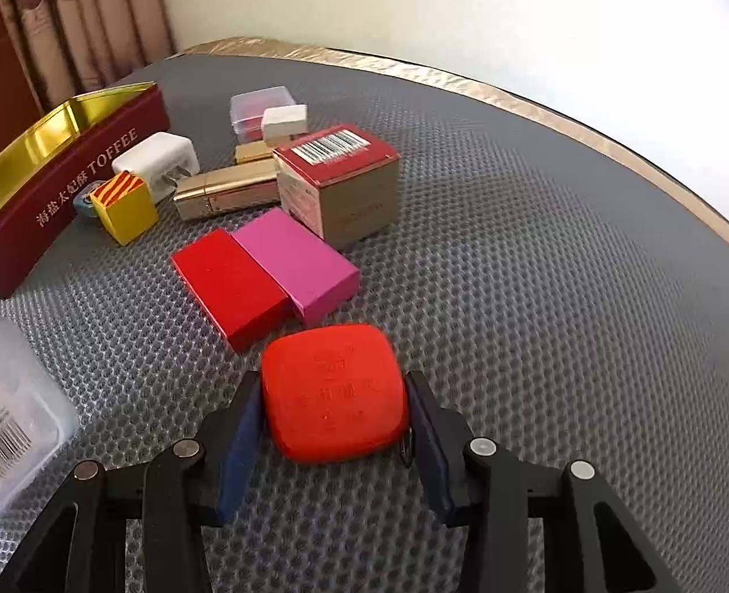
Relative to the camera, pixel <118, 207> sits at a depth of 176 millimetres.
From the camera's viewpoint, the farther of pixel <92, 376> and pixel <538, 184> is pixel <538, 184>.
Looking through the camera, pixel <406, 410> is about 111 millimetres away.
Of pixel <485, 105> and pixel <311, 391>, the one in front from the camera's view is pixel <311, 391>.
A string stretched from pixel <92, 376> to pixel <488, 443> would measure 188 millimetres.
